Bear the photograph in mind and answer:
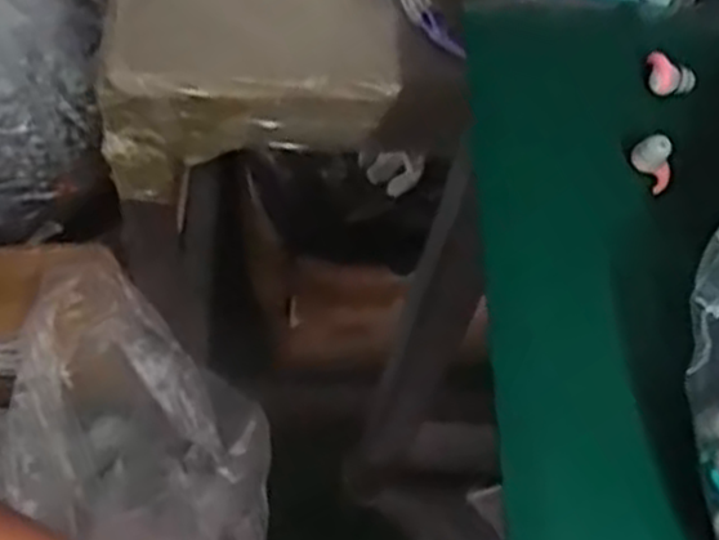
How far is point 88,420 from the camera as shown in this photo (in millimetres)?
1033

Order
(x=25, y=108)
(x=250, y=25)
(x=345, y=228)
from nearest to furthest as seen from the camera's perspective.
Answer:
(x=250, y=25) → (x=345, y=228) → (x=25, y=108)

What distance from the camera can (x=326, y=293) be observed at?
3.122ft

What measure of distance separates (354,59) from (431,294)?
17.3 cm

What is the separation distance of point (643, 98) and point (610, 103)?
18 mm

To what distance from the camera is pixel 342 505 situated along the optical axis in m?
1.103

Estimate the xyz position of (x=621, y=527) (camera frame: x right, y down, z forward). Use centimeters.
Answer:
(9.1, 9.0, 35.2)

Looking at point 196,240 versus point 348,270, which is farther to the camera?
point 196,240

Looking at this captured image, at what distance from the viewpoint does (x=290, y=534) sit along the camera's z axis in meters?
1.137

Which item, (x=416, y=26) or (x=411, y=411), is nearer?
(x=416, y=26)

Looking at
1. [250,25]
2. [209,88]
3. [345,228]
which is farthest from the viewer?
[345,228]

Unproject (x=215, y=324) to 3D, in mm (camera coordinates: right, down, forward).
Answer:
(-169, 64, 1139)

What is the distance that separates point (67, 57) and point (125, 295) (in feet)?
1.017

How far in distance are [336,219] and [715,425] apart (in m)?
0.551

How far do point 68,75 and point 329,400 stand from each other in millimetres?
426

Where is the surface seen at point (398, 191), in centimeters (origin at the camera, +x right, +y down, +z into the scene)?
(3.4, -6.9, 86.3)

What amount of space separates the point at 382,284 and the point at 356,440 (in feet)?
0.681

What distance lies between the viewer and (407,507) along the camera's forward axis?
3.456ft

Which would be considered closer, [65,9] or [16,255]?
[16,255]

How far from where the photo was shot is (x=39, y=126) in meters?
0.971

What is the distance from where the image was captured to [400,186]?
33.88 inches

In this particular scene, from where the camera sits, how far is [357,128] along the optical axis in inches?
22.81

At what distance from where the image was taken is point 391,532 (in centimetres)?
108.6
